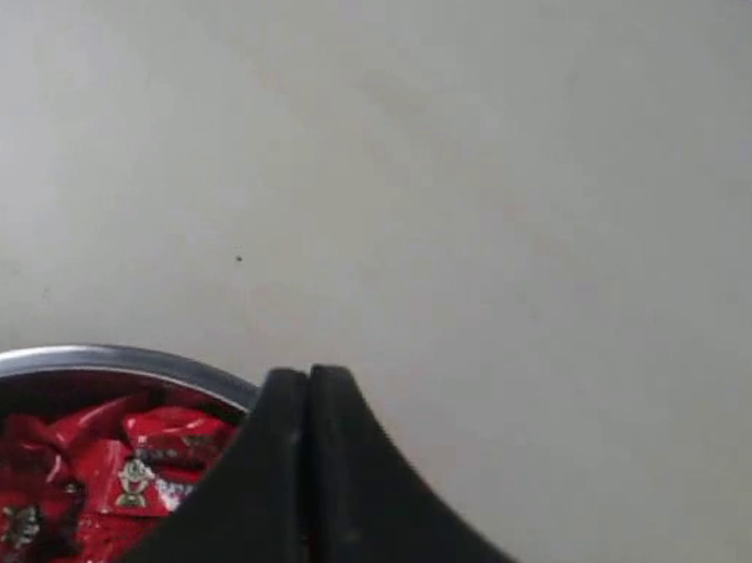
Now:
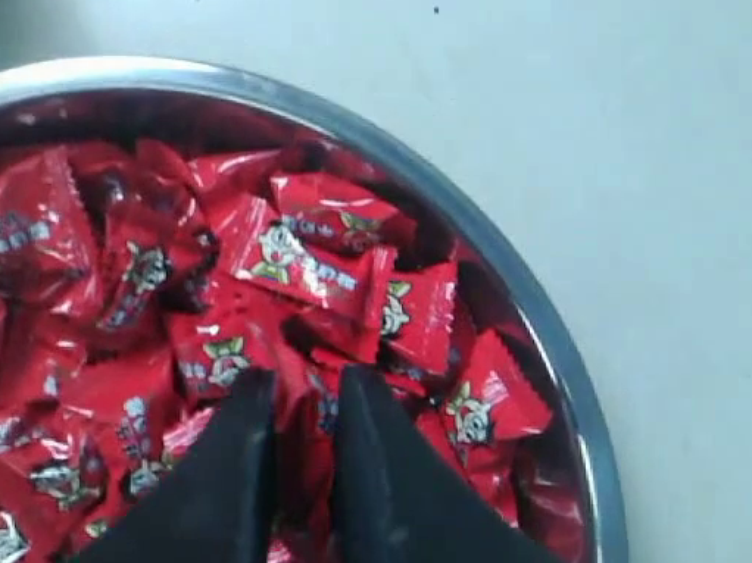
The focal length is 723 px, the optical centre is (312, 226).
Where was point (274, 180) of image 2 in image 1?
[124, 422]
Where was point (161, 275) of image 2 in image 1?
[35, 528]
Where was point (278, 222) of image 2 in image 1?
[132, 457]
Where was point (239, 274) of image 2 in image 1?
[104, 509]
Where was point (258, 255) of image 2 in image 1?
[118, 488]
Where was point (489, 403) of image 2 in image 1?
out of view
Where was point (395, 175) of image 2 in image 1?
[215, 395]
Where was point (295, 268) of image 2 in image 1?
[150, 491]
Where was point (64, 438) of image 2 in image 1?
out of view
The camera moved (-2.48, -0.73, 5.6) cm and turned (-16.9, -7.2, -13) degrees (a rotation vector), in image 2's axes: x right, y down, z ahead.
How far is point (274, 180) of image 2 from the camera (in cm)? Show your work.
In image 1: (124, 422)
Lens distortion: small
Without the rotation = (124, 422) rotated by (16.9, 7.2, 13) degrees = (209, 169)
Shift in x = 209 − 274 = -65 px
Pixels from centre = 209 − 312 = -103 px
Depth = (focal length × move right − pixels from centre × move ahead) ÷ shift = (723 × (-2.48) − (-103) × 5.6) ÷ (-65) = (-1793.04 − (-576.8)) ÷ (-65) = -1216.24 ÷ (-65) = 18.7 cm
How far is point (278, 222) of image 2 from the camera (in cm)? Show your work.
In image 1: (132, 457)
Lens distortion: small
Without the rotation = (132, 457) rotated by (16.9, 7.2, 13) degrees = (210, 202)
Shift in x = 210 − 278 = -68 px
Pixels from centre = 210 − 312 = -102 px
Depth = (focal length × move right − pixels from centre × move ahead) ÷ shift = (723 × (-2.48) − (-102) × 5.6) ÷ (-68) = (-1793.04 − (-571.2)) ÷ (-68) = -1221.84 ÷ (-68) = 18.0 cm
